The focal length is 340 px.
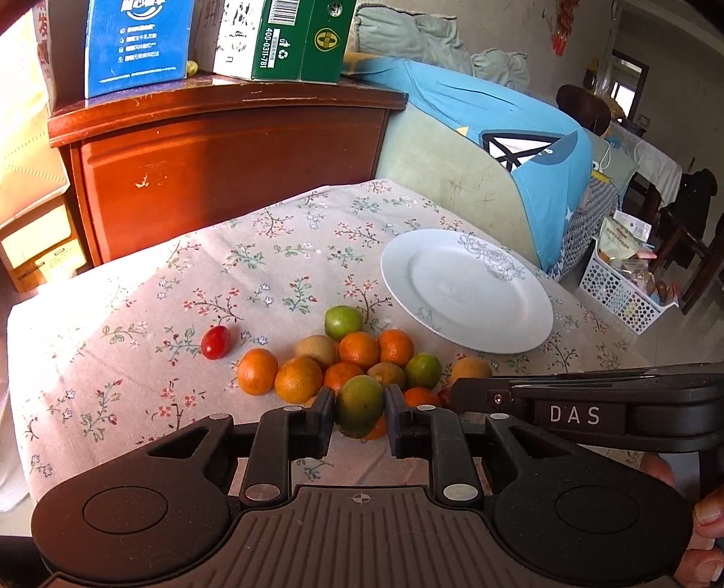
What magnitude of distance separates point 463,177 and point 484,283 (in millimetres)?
184

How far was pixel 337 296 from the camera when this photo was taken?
32.1 cm

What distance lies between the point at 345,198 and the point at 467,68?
30.46 inches

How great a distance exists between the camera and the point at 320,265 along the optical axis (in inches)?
13.86

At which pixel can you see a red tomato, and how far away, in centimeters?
[215,343], 23.3 centimeters

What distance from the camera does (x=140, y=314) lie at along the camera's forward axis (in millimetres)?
252

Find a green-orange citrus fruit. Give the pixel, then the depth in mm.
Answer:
[359, 405], 137 mm

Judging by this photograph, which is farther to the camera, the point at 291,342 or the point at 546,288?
the point at 546,288

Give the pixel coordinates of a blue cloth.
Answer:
(521,149)

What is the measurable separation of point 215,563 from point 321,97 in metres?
0.440

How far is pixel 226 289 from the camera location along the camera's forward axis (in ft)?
0.973

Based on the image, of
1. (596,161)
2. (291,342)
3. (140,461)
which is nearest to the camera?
(140,461)

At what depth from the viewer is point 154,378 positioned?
212 mm

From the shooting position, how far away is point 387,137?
514 millimetres

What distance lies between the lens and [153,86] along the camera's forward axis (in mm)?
258

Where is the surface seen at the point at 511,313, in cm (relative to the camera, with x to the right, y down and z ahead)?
(16.1, 0.1, 34.2)

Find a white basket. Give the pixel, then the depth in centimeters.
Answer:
(625, 290), 97.6 centimeters

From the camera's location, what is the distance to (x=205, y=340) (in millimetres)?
233

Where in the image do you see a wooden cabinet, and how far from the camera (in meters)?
(226, 154), 0.334 meters

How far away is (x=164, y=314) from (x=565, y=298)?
0.459 m

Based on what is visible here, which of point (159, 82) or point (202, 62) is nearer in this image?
point (159, 82)

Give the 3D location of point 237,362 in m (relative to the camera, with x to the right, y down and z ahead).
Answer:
(-0.096, 0.038, 0.243)
